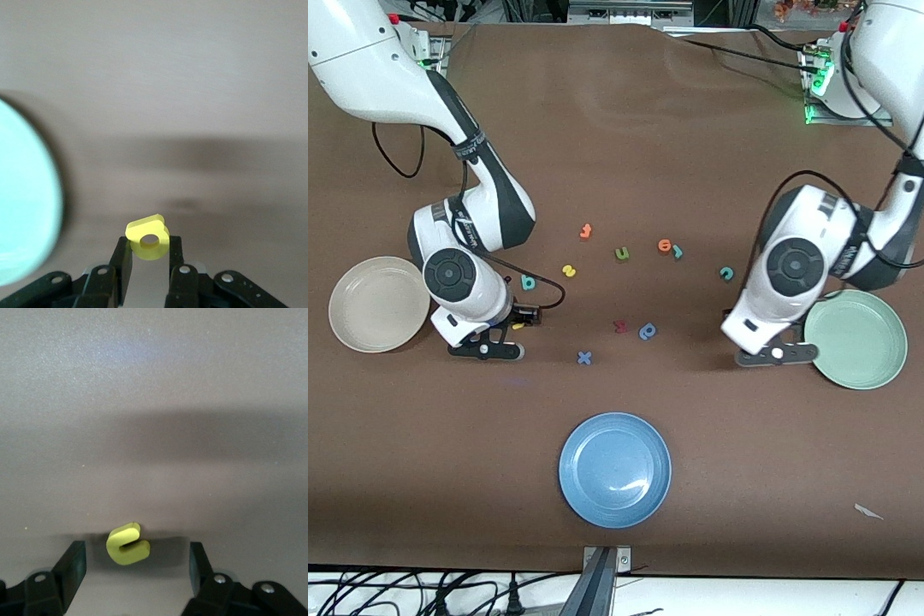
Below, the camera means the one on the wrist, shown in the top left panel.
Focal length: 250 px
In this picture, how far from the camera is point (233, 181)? The depth is 21.7 centimetres.
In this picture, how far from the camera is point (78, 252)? The depth is 25.3 centimetres.
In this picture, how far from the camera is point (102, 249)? The depth is 24.8 centimetres.
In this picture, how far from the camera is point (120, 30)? The depth is 21.1 centimetres.
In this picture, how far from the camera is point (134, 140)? The depth is 22.5 centimetres.
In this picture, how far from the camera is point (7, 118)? The depth is 23.0 centimetres.
